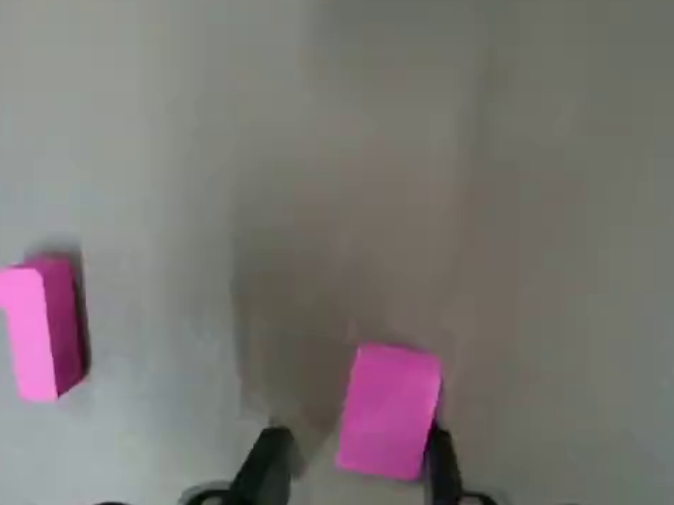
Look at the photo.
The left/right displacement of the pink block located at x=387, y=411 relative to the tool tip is 1 cm right.
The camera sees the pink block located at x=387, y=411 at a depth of 14 cm.
